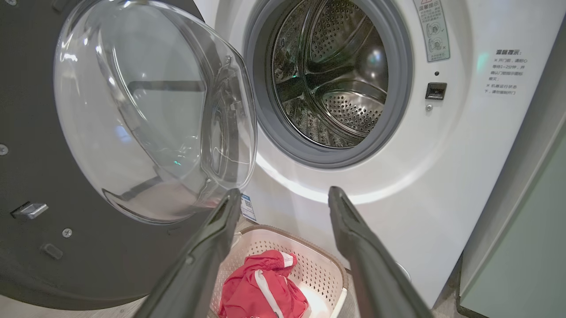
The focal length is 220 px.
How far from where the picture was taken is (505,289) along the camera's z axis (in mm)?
342

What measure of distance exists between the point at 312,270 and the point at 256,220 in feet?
0.919

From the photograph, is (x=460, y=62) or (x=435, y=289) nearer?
(x=460, y=62)

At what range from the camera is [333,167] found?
458 mm

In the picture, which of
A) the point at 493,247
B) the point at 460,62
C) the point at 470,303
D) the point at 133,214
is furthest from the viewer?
the point at 470,303

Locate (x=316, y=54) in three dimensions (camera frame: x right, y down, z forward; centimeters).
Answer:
(11.3, -35.2, 71.0)

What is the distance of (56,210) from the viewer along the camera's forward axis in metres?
0.170

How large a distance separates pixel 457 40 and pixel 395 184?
0.755 ft

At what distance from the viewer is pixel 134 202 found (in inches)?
8.50

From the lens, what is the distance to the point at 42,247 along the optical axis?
0.522 ft

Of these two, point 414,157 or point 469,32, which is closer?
point 469,32

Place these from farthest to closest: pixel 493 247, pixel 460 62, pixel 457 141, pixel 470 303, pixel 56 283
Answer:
pixel 470 303
pixel 493 247
pixel 457 141
pixel 460 62
pixel 56 283

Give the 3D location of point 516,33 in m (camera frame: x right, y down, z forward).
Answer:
(0.242, -0.132, 0.205)

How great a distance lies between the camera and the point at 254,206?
2.292 ft

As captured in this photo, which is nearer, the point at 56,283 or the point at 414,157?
the point at 56,283

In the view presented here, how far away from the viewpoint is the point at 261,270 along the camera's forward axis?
0.488m

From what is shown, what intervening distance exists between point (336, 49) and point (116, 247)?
2.450 ft

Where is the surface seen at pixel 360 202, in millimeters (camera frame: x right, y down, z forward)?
(157, 86, 434)

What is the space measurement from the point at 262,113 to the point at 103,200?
36.2cm

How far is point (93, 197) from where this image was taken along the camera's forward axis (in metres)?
0.192

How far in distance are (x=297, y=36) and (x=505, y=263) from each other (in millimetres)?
719

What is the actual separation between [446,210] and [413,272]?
18.3 centimetres

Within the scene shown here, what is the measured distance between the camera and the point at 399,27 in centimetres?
27.8
